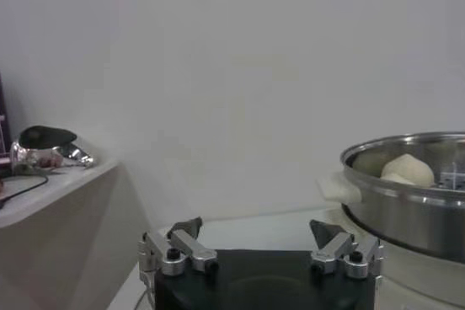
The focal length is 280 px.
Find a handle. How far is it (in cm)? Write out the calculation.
Location: (339, 190)
Edges: (323, 196), (353, 185)
Span in pixels = √((353 − 323)² + (196 − 185)²) = 32 px
Actual span ≈ 3.9 cm
Depth = focal length × actual span ÷ span in pixels = 280 × 3.9 ÷ 32 = 34.1 cm
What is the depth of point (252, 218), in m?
0.743
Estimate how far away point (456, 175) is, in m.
0.455
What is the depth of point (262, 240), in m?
0.633
